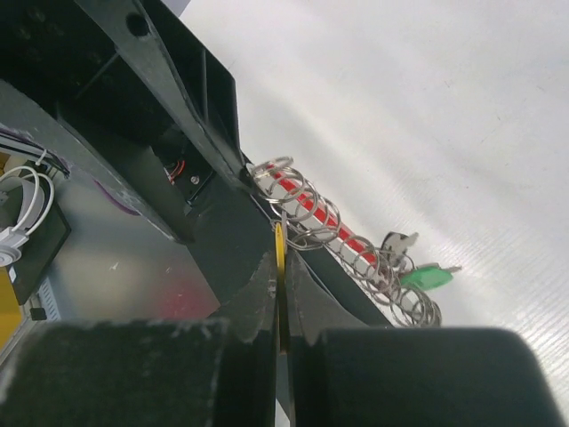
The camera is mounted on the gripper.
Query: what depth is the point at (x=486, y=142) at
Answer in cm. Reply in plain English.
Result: Depth: 34.7 centimetres.
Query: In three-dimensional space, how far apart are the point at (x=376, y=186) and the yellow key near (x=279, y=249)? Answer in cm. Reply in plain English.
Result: Somewhere around 29.3 centimetres.
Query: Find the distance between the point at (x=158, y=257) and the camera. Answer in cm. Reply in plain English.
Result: It's 56.3 centimetres away.
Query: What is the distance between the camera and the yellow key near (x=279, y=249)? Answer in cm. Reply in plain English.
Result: Looks like 13.1 centimetres.
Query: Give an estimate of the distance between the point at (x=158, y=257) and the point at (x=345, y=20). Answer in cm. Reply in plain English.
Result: I'd say 44.8 centimetres.
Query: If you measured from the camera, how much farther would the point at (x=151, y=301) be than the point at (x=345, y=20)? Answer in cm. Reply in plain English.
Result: Around 8.7 centimetres deeper.
